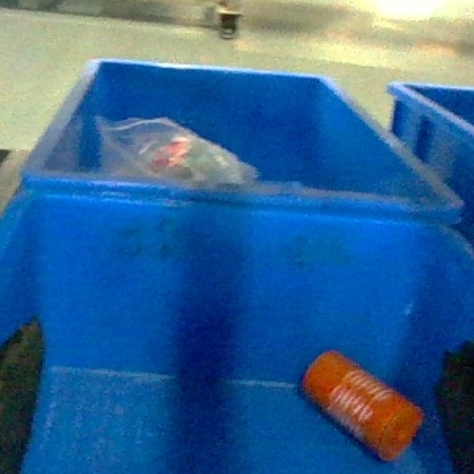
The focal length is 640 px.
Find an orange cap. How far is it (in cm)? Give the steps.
Location: (361, 405)
Opposite edges: (312, 362), (410, 441)
Apparent size = √((410 - 312)² + (441 - 362)²) = 126 px
Physical size ≈ 8.9 cm
Depth = focal length · physical size / apparent size = 640 · 8.9 / 126 = 45.2 cm
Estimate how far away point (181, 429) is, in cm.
47.6
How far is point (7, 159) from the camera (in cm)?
92.9
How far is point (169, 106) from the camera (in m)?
0.908
